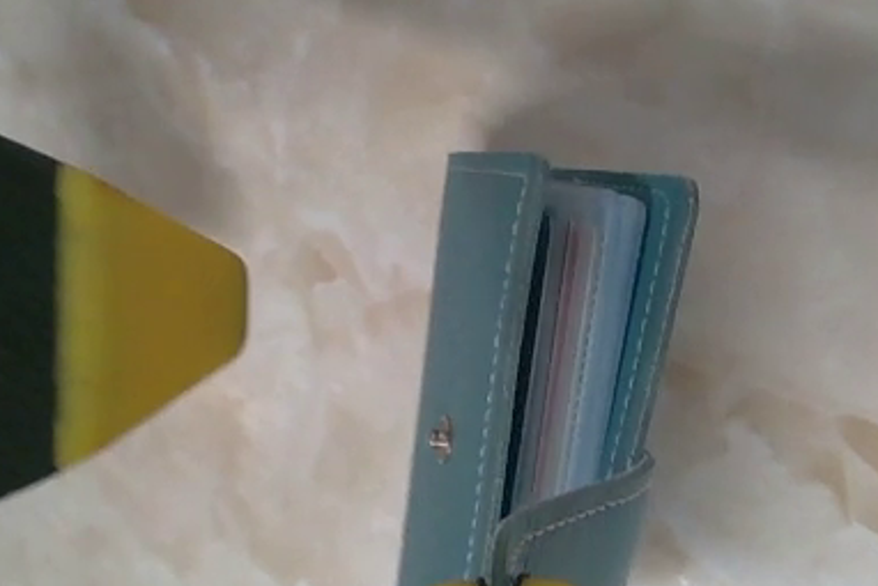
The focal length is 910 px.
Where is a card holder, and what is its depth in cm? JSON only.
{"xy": [460, 423], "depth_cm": 14.8}
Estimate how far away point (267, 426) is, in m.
0.238
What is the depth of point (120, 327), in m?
0.109
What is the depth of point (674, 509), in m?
0.191
